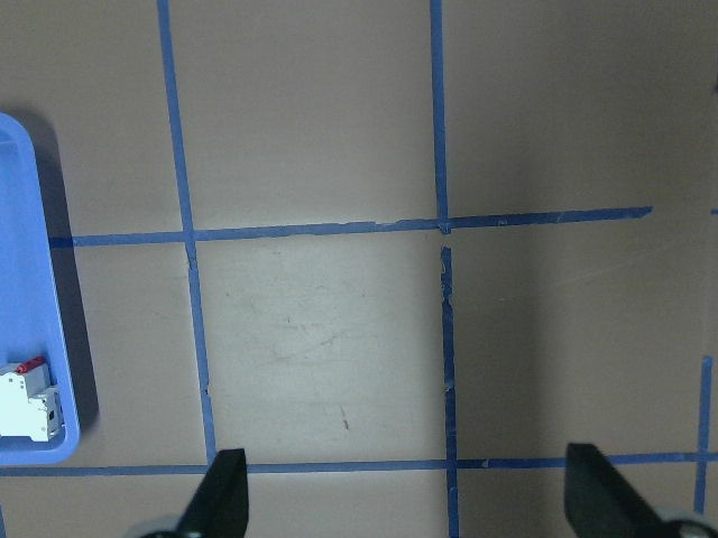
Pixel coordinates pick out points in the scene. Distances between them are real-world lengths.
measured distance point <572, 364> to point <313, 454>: 10.5 inches
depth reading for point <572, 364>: 19.4 inches
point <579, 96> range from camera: 17.8 inches
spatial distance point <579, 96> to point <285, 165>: 10.5 inches
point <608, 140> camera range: 18.0 inches
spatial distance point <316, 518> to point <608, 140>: 18.1 inches
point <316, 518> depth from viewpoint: 21.0 inches
